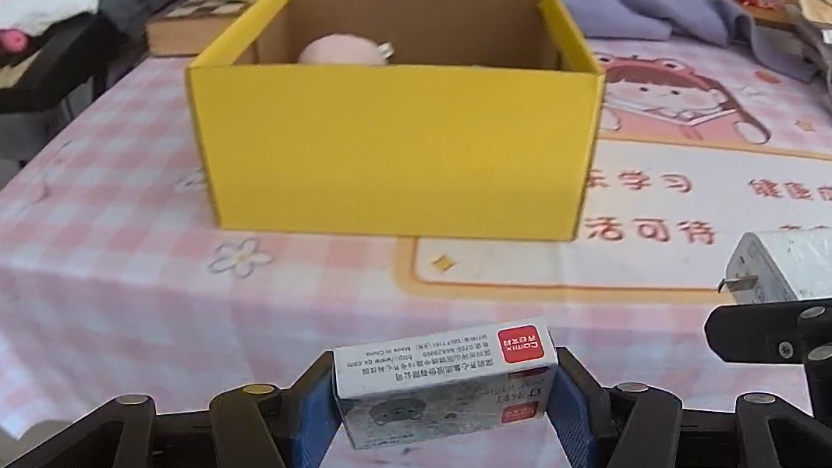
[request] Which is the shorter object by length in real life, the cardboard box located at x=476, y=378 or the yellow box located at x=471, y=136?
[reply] the cardboard box
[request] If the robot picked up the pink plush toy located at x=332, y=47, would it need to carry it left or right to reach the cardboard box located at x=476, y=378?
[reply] right
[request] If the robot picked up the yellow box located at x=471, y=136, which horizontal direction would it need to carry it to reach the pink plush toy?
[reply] left
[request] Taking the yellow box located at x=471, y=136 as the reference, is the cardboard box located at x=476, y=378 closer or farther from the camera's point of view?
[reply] closer
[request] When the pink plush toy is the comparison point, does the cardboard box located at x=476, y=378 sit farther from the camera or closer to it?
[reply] closer
